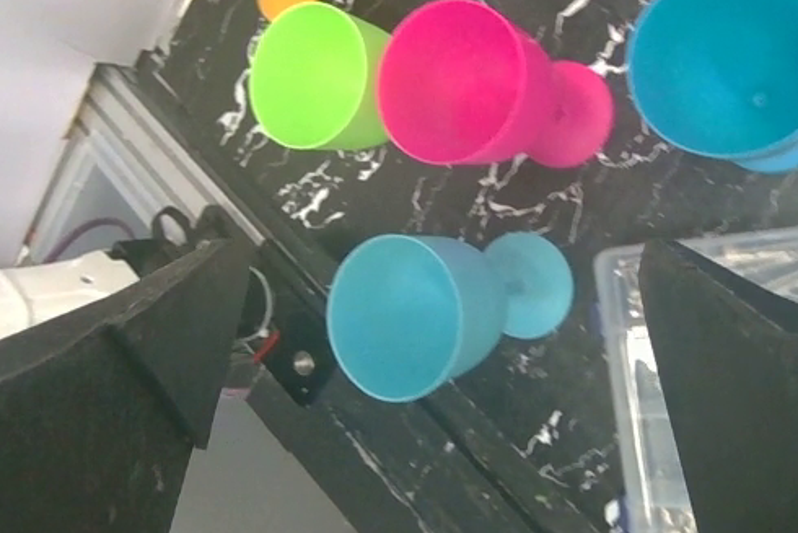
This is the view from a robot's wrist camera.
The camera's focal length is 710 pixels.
Question: For alignment with the green cup seen at <313, 72>, would you move the gripper left or right? Reply in plain English.
Answer: Relative to my fingers, the green cup seen at <313, 72> is on my left.

Question: How much approach distance remains between the fingertips and the pink cup seen at <481, 105>? Reply in plain English.
Answer: To be level with the pink cup seen at <481, 105>, the gripper must still advance 8.9 inches.

Question: What's the fingertip-to-target distance if the target is the blue cup seen at <432, 297>? Reply in plain English.
Answer: Measured from the fingertips, the blue cup seen at <432, 297> is 11.3 inches away.

Question: Estimate how much forward motion is left before the fingertips come level with the green cup seen at <313, 72>. Reply in plain English.
Answer: The forward distance from the fingertips along the gripper's pointing direction to the green cup seen at <313, 72> is 9.6 inches.

Question: Looking at this frame, should the TCP go left to align with the pink cup seen at <481, 105>? Write 1 for yes and 0 for no.
Answer: 0

